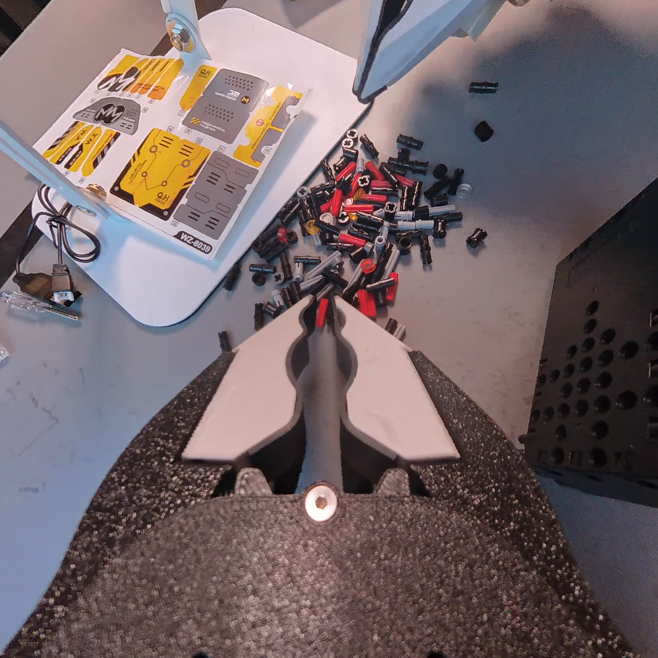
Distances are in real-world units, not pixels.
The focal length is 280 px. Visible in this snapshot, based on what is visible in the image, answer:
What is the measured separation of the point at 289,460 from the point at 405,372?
1.72 inches

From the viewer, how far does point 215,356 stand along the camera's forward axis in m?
0.162

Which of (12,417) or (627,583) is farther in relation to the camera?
(12,417)

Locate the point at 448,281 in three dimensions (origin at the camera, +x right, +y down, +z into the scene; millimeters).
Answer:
(66, -26, 152)

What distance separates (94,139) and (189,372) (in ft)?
0.613

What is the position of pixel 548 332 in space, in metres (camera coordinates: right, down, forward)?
(0.102, 0.002, 0.128)

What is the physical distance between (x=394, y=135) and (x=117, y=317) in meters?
0.212

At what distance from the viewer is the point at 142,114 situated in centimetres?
19.5

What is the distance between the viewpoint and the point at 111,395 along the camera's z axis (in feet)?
0.541

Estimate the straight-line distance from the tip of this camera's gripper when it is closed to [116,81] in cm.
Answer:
26.0

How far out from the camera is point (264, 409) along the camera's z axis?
0.076 meters

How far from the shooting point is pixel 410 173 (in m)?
0.170

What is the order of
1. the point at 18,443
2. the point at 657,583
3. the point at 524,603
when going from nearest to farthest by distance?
1. the point at 524,603
2. the point at 657,583
3. the point at 18,443

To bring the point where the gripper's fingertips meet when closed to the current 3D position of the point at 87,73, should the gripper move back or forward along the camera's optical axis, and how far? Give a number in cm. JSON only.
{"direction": "forward", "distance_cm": 7.9}

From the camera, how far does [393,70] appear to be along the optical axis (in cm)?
14.1

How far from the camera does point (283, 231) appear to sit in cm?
16.6

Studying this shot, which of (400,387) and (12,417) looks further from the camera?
(12,417)

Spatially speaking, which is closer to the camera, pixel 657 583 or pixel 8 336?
pixel 657 583

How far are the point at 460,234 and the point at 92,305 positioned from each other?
0.234 m

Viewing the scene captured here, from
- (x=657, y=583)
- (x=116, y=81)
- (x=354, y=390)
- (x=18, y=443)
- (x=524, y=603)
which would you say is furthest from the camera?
(x=116, y=81)

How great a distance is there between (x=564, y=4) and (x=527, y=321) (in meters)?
0.217

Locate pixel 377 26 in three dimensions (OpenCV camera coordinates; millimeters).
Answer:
(23, -144, 132)

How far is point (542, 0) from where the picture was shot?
0.183 metres

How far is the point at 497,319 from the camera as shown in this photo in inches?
5.68

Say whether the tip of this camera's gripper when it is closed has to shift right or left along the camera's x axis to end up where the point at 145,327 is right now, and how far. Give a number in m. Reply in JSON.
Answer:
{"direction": "left", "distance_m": 0.114}

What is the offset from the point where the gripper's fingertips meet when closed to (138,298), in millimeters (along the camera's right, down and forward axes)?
(-119, -5, 20)

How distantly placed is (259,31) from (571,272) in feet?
0.887
